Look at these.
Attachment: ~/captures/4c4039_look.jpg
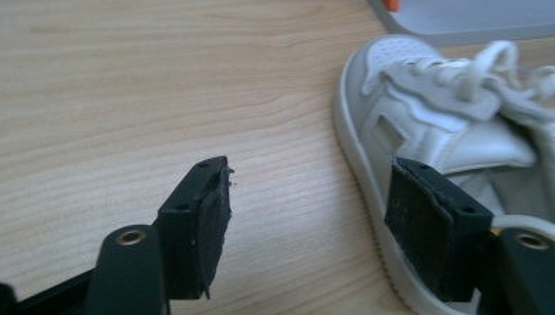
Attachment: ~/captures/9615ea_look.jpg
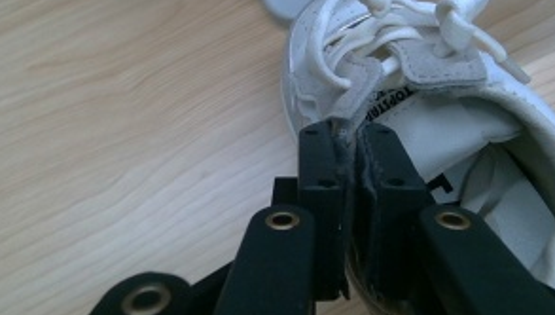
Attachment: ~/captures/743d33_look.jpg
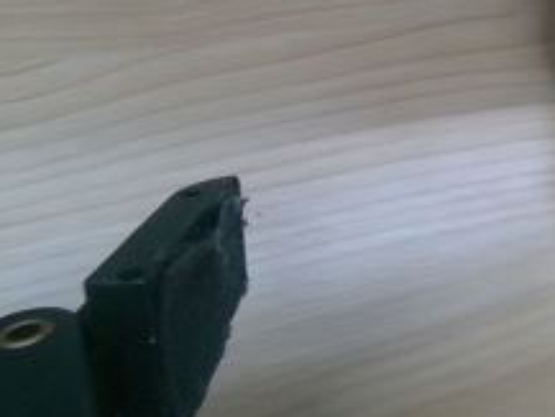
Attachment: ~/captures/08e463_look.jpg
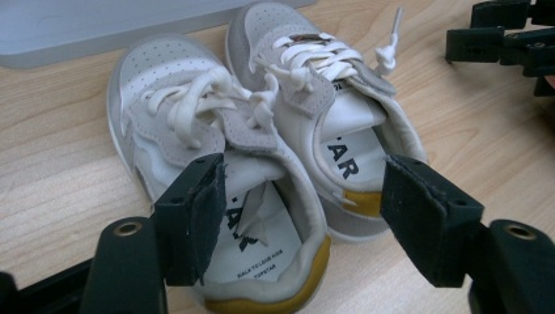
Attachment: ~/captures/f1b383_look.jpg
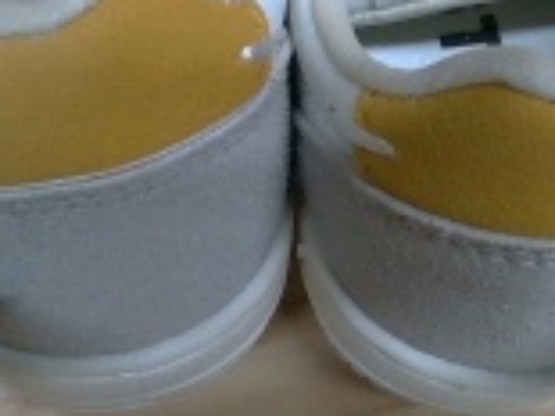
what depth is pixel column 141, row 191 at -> approx. 81 mm
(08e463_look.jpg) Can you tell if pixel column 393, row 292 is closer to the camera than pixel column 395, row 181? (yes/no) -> no
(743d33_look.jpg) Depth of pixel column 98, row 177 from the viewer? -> approx. 153 mm
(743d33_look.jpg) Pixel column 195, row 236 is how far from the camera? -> approx. 80 mm
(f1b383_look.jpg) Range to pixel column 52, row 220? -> approx. 80 mm
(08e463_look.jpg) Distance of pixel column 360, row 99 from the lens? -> approx. 138 mm
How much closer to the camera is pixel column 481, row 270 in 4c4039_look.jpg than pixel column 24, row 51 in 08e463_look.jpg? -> 94 mm
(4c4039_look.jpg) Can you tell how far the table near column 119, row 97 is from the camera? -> approx. 187 mm
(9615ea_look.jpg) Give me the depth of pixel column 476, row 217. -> approx. 72 mm
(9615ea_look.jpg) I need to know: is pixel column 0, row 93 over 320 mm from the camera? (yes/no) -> no
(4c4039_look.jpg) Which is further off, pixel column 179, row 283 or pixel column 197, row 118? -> pixel column 197, row 118
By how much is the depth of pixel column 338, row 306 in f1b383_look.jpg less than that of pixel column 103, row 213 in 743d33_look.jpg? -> 46 mm
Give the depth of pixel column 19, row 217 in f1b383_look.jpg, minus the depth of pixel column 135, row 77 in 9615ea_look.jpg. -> -157 mm
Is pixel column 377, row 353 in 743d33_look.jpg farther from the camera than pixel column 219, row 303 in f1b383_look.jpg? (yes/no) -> yes
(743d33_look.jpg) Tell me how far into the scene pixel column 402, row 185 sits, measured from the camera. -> approx. 157 mm
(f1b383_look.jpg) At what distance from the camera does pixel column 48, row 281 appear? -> approx. 87 mm
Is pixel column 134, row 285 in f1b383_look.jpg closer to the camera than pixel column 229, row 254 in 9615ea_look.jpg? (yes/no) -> yes
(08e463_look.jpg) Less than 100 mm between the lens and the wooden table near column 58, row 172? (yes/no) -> no
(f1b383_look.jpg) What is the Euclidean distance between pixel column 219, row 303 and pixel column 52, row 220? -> approx. 28 mm
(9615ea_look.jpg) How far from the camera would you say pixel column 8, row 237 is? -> approx. 208 mm
